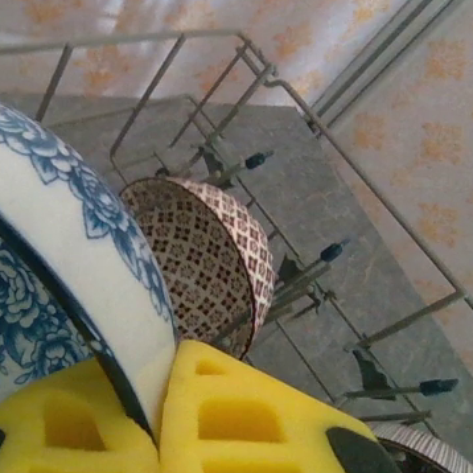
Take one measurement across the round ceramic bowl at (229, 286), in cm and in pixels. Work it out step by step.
True span ≈ 9.3 cm
Opposite edges: (177, 179), (249, 345)
Span in pixels = √((249 - 177)² + (345 - 179)²) = 181 px
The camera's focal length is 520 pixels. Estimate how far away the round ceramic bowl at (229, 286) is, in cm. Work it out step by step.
Depth = focal length × true span / span in pixels = 520 × 9.3 / 181 = 26.7 cm
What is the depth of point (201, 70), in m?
0.554
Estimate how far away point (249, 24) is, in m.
0.523
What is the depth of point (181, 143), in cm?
52.8
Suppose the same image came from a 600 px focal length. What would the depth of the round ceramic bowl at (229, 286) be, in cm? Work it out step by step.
Depth = focal length × true span / span in pixels = 600 × 9.3 / 181 = 30.8 cm
